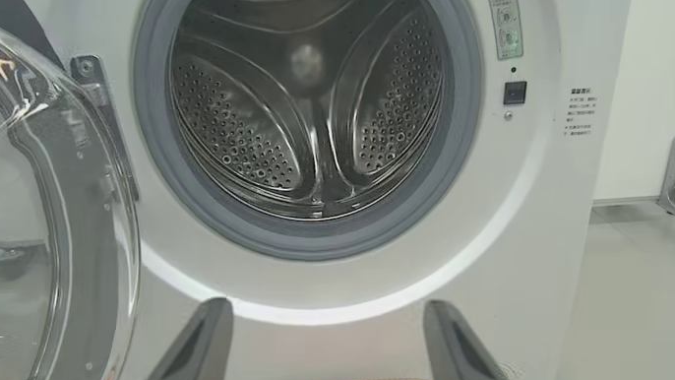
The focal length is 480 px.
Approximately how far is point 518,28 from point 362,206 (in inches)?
8.62

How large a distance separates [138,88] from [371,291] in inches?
12.09

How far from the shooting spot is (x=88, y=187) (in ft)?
1.02

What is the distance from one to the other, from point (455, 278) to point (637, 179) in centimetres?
84.3

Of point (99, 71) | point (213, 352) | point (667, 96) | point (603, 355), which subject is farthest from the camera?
point (667, 96)

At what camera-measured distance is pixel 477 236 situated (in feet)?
1.66

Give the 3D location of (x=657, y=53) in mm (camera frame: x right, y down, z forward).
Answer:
(639, -270, 984)

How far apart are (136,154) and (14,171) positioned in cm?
17.1

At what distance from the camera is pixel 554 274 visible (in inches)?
20.19

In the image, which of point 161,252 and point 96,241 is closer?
point 96,241

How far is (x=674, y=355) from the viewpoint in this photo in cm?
72.7

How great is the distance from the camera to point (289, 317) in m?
0.52

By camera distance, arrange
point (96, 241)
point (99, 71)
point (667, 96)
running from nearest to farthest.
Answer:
point (96, 241)
point (99, 71)
point (667, 96)

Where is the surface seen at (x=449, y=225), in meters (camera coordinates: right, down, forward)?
(0.116, 0.040, 0.503)

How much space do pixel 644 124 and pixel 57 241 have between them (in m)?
1.14

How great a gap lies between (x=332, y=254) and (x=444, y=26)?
9.56 inches

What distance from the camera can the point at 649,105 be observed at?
1034 mm

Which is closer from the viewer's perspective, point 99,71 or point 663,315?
point 99,71

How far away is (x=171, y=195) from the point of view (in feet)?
1.55

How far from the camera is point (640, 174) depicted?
1110mm

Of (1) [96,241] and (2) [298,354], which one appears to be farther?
(2) [298,354]

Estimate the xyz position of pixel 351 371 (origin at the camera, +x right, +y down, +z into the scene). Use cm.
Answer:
(1.7, 21.3, 54.8)

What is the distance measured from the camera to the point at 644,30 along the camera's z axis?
96.5cm
